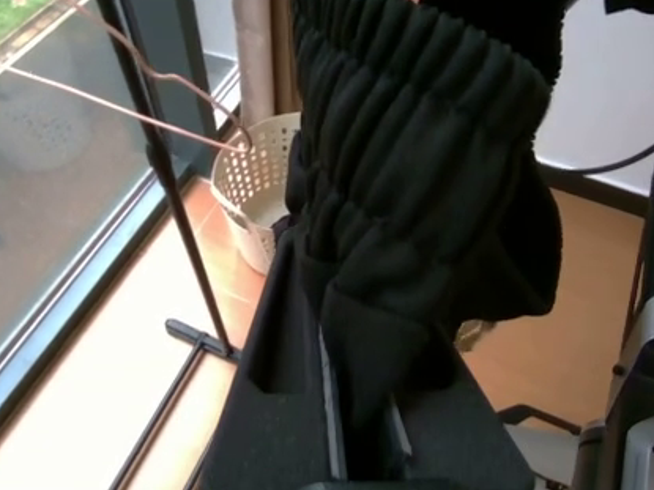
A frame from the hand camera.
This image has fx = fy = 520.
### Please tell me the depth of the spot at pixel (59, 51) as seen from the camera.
116.2 cm

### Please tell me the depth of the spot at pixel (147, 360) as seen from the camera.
133.7 cm

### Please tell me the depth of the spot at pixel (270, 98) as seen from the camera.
142.4 cm

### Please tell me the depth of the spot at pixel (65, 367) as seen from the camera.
130.6 cm

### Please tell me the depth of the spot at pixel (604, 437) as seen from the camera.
48.8 cm

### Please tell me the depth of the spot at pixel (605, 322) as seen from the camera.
144.2 cm

